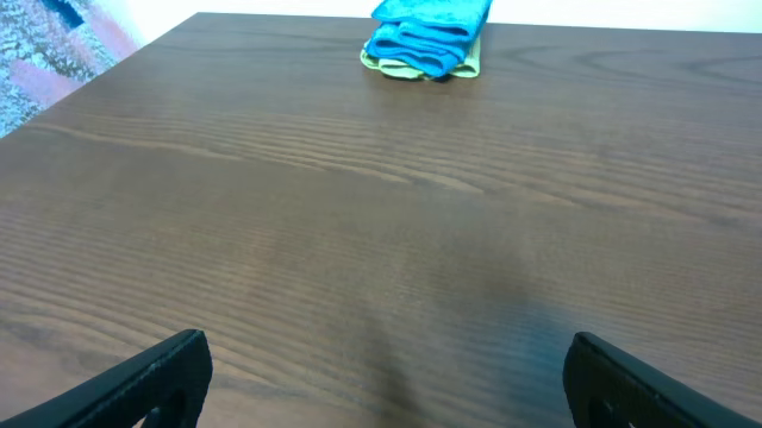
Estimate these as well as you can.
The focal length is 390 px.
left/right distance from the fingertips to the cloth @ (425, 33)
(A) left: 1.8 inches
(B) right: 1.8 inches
B
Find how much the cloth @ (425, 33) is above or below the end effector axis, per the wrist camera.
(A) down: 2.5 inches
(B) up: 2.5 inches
B
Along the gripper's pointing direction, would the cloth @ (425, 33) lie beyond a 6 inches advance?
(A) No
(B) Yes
B
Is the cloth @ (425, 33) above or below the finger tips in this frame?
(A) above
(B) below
A
